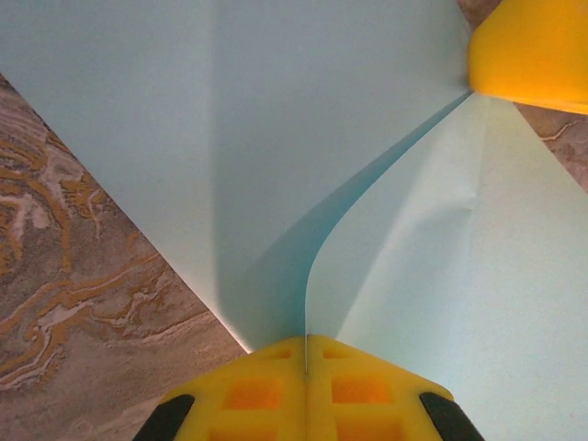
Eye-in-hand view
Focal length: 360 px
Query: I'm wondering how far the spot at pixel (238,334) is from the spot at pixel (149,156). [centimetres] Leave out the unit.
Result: 4.7
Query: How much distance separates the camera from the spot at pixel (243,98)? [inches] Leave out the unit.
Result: 3.3
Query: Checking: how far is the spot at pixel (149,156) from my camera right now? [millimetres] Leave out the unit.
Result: 80
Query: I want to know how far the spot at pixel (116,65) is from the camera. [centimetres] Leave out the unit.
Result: 7.7
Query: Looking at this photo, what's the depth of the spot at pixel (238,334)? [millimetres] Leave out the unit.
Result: 90
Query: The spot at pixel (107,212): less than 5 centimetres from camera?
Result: No.
